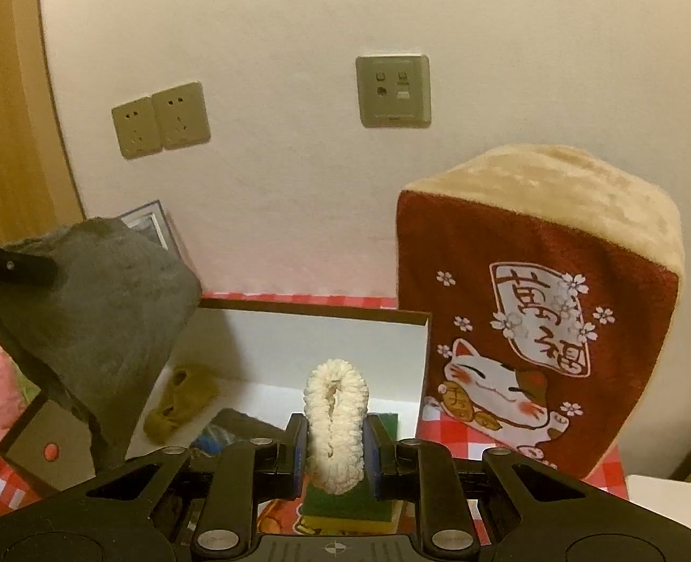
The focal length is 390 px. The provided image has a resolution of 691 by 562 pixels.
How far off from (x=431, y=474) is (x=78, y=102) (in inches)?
28.54

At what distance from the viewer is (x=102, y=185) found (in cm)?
58.9

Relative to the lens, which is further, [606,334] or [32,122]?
[32,122]

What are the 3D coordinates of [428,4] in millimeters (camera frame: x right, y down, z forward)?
(97, -327, 378)

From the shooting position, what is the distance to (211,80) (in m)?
0.474

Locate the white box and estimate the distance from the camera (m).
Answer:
(331, 333), 0.377 m

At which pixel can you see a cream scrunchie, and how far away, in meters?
[336,430], 0.125 meters

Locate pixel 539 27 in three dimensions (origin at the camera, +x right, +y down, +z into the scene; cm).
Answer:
(22.5, -30.5, 35.8)

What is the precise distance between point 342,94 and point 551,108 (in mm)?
254

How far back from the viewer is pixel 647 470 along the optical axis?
2.173ft

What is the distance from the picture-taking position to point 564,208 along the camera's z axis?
0.793 ft

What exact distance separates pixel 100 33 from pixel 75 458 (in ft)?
1.971

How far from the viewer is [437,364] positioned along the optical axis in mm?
360

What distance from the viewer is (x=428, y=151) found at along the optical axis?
0.471 metres

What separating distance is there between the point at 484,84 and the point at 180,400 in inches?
19.88

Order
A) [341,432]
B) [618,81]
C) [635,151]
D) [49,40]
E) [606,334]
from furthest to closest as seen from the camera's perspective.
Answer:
[49,40] > [635,151] > [618,81] > [606,334] > [341,432]

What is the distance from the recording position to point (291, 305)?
1.234ft

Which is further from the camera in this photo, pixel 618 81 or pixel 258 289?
pixel 258 289

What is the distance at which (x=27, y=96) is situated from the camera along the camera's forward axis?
450 mm
